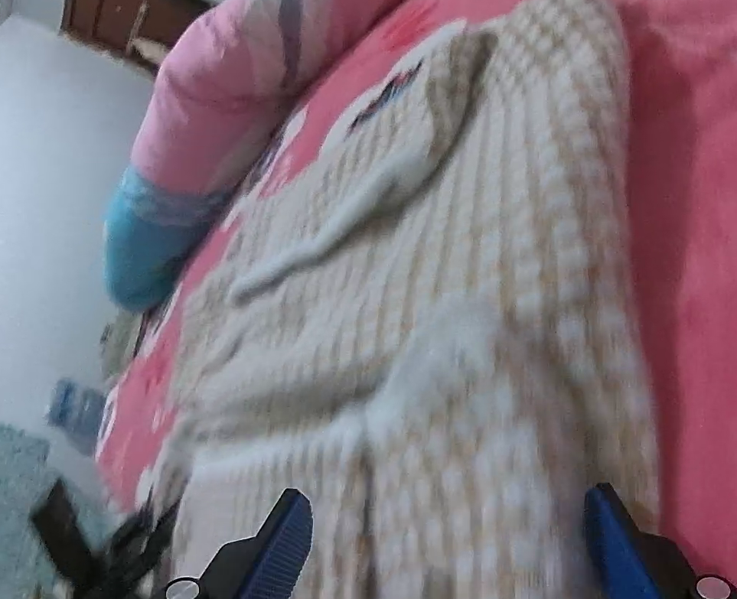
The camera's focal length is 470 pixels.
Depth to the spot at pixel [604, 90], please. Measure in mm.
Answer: about 145 mm
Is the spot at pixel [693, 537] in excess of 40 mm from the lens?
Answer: yes
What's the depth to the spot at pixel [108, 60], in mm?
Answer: about 2617 mm
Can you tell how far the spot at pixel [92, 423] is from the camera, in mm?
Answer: about 2038 mm
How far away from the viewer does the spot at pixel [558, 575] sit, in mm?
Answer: about 86 mm
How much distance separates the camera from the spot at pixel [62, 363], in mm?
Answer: about 2150 mm
